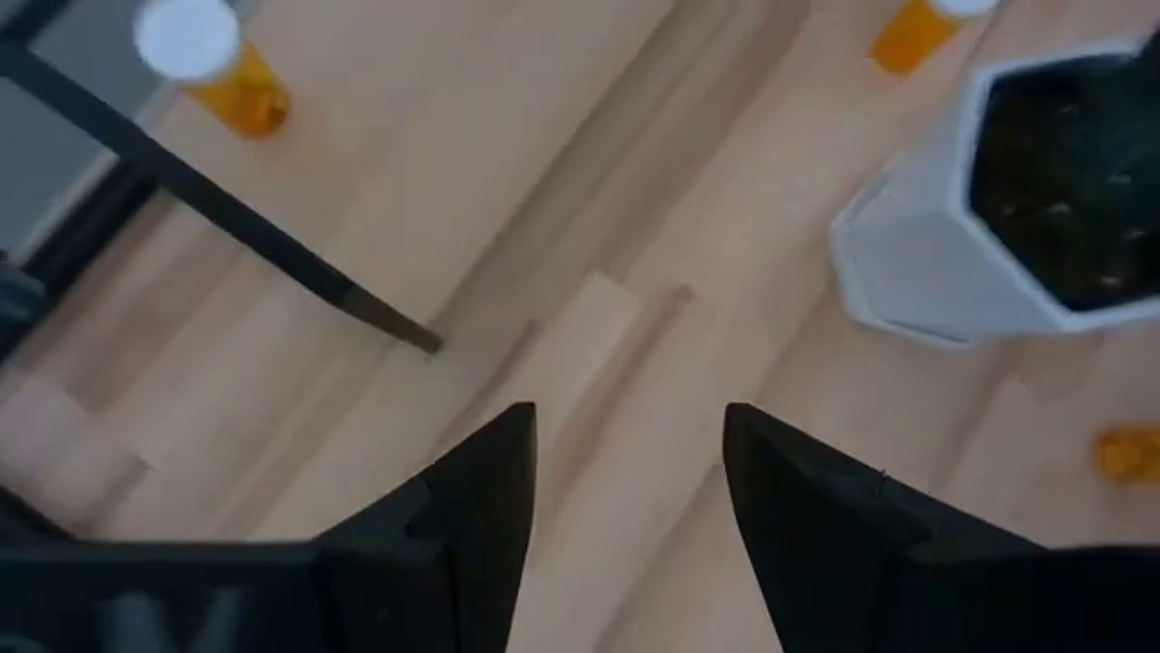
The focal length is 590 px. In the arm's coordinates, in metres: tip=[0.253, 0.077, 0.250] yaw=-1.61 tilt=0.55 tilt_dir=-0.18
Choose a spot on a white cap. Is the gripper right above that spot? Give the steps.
White cap: at (187, 29)
Spot straight below the gripper: (567, 445)
Gap right in the image ≈ -0.180 m
Gap up in the image ≈ 0.187 m
Image right, in the arm's axes = (cos(yaw), sin(yaw)) = (cos(-1.61), sin(-1.61)) = (-0.039, -0.999)
Image up, in the arm's axes = (-sin(yaw), cos(yaw)) = (0.999, -0.039)
Move = gap right × image right + gap up × image up = -0.180 × (-0.039, -0.999) + 0.187 × (0.999, -0.039) = (0.194, 0.173) m
New position = tip + move = (0.253, 0.077) + (0.194, 0.173) = (0.447, 0.250) m
Length of the move = √(0.194² + 0.173²) = 0.260 m
Lined up (within 0.02 m)? 0.260 ≥ 0.02, so no
